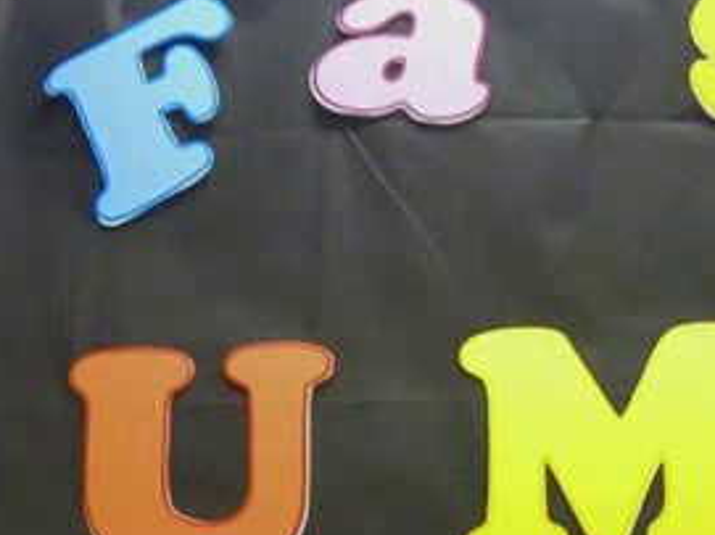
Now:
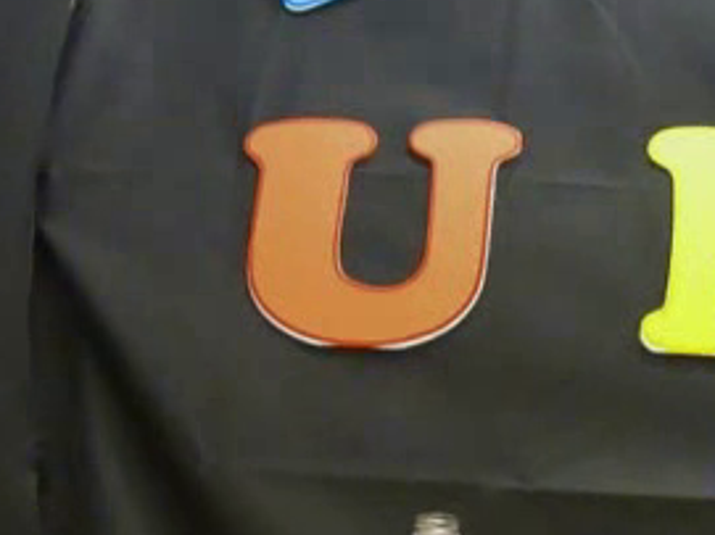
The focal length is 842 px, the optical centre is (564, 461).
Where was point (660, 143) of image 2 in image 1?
[472, 350]
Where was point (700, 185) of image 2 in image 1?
[514, 393]
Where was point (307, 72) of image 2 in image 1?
[123, 294]
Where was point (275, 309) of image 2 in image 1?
out of view
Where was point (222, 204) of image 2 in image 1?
[56, 438]
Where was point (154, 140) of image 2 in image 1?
out of view
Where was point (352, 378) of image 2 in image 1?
out of view
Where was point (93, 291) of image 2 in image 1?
out of view
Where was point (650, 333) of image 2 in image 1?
out of view
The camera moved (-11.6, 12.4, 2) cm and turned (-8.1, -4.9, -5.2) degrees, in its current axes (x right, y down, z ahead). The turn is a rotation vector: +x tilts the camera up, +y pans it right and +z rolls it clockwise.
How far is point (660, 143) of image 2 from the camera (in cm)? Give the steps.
In image 1: (472, 350)
Lens distortion: too large to triangulate
Depth ~ 88.2 cm
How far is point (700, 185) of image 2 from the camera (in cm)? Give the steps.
In image 1: (514, 393)
Lens distortion: too large to triangulate
Depth ~ 88.5 cm
